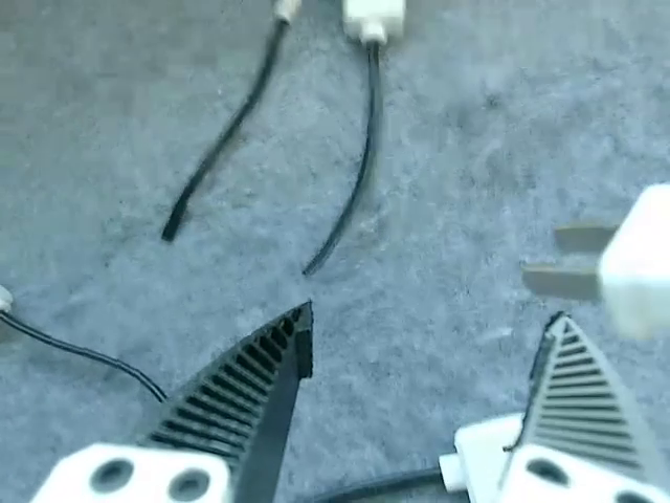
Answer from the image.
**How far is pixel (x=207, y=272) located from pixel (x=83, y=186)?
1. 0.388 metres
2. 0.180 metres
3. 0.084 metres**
3

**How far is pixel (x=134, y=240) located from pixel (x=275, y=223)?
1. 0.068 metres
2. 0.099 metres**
1

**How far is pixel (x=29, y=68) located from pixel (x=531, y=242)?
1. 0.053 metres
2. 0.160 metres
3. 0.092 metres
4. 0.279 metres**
4

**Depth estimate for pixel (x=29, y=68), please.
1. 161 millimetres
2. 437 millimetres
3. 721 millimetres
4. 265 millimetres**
4

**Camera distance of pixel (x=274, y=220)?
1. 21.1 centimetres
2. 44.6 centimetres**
1

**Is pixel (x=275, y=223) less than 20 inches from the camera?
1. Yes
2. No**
1

